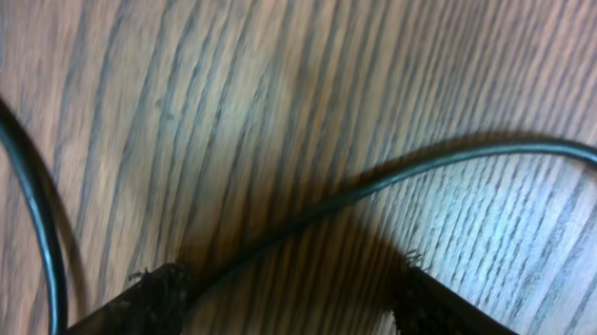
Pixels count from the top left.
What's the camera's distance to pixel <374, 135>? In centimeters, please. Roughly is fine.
9 centimeters
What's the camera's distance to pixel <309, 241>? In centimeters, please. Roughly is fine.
10 centimeters
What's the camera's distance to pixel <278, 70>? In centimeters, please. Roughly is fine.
9 centimeters
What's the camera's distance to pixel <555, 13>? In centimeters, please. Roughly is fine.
8 centimeters
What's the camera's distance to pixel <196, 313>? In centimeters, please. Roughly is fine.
10 centimeters
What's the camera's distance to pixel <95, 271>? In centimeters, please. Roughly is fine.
10 centimeters
